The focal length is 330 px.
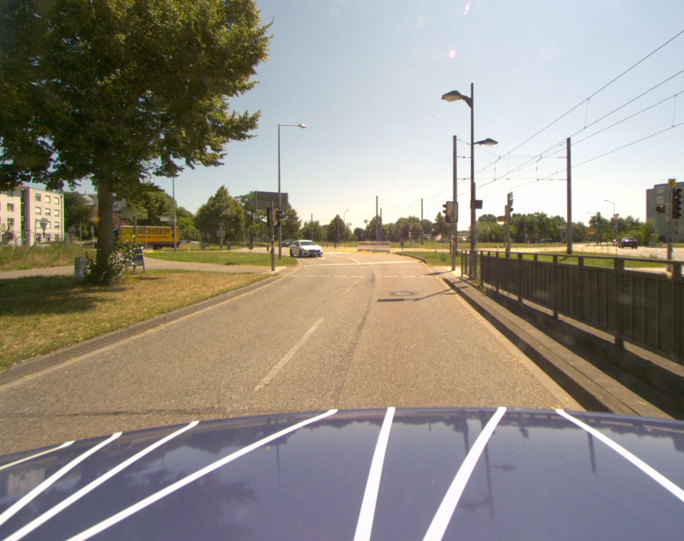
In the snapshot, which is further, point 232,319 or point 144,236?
point 144,236

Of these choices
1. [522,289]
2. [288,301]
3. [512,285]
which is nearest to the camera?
[522,289]

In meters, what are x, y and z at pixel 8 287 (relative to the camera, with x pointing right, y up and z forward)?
(-10.85, -0.46, 12.90)

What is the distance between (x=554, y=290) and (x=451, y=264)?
39.8 feet

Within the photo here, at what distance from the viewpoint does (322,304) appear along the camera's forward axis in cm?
860

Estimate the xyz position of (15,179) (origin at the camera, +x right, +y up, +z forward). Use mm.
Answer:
(-10140, 2975, 11960)

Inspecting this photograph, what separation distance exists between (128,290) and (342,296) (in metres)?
6.91

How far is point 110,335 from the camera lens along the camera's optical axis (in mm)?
6107

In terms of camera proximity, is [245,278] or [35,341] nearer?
[35,341]

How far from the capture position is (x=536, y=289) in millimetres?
5092

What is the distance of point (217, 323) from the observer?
7.31 meters

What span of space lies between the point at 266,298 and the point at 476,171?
7327 mm

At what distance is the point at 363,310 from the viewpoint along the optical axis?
25.4 ft

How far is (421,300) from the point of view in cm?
839

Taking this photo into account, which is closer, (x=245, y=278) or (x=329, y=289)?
(x=329, y=289)

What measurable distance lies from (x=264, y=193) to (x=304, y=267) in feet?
20.6

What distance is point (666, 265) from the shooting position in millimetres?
14135

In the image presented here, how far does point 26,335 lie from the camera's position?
21.1 feet

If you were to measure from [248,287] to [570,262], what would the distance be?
17.6 metres

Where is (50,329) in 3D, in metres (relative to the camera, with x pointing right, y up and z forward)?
(-5.01, -0.98, 6.77)

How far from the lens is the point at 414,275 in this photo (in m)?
13.7

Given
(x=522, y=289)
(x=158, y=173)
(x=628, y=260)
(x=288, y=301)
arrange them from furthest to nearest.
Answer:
(x=628, y=260)
(x=158, y=173)
(x=288, y=301)
(x=522, y=289)

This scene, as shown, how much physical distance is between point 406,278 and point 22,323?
10064 mm
